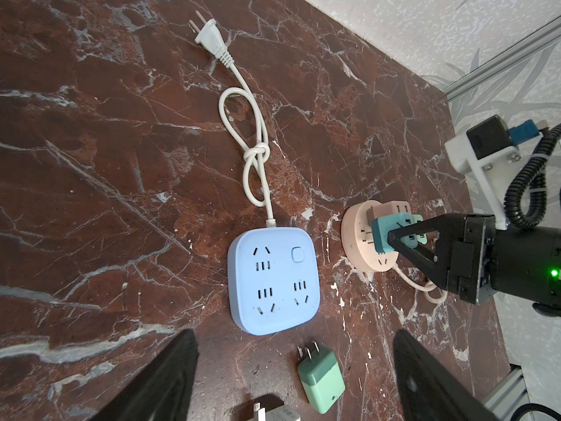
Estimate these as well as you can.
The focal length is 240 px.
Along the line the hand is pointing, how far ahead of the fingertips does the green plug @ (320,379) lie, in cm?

about 8.8 centimeters

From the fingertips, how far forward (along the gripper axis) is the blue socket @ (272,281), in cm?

about 12.5 centimeters

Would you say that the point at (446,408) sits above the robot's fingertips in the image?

no

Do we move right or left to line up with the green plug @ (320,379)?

right

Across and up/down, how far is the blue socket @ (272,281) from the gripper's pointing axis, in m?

left: 0.024 meters / down: 0.082 meters

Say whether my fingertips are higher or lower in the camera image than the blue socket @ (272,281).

lower

